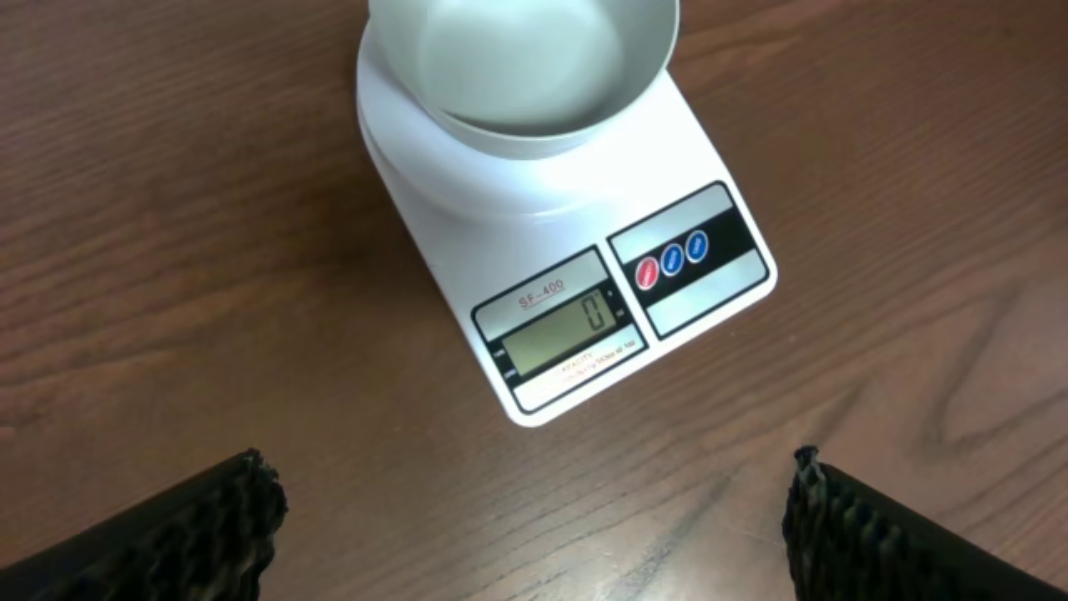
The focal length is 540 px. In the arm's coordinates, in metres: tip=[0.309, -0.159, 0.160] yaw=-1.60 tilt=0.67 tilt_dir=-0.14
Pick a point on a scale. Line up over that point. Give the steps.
Scale: pixel (594, 249)
Spot straight below the gripper: (504, 444)
Gap right in the image ≈ 0.039 m
Gap up in the image ≈ 0.090 m
Image right, in the arm's axes = (cos(yaw), sin(yaw)) = (cos(-1.60), sin(-1.60)) = (-0.029, -1.000)
Image up, in the arm's axes = (-sin(yaw), cos(yaw)) = (1.000, -0.029)
Move = gap right · image right + gap up · image up = 0.039 · (-0.029, -1.000) + 0.090 · (1.000, -0.029) = (0.089, -0.042) m
New position = tip + move = (0.309, -0.159) + (0.089, -0.042) = (0.398, -0.201) m
Length of the move = √(0.089² + (-0.042)²) = 0.098 m
Lined up before the move (within 0.02 m)? 0.098 ≥ 0.02, so no
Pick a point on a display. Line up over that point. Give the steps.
Display: pixel (584, 319)
Spot straight below the gripper: (504, 444)
Gap right in the image ≈ 0.035 m
Gap up in the image ≈ 0.057 m
Image right, in the arm's axes = (cos(yaw), sin(yaw)) = (cos(-1.60), sin(-1.60)) = (-0.029, -1.000)
Image up, in the arm's axes = (-sin(yaw), cos(yaw)) = (1.000, -0.029)
Move = gap right · image right + gap up · image up = 0.035 · (-0.029, -1.000) + 0.057 · (1.000, -0.029) = (0.056, -0.037) m
New position = tip + move = (0.309, -0.159) + (0.056, -0.037) = (0.365, -0.196) m
Length of the move = √(0.056² + (-0.037)²) = 0.067 m
Lined up before the move (within 0.02 m)? 0.067 ≥ 0.02, so no
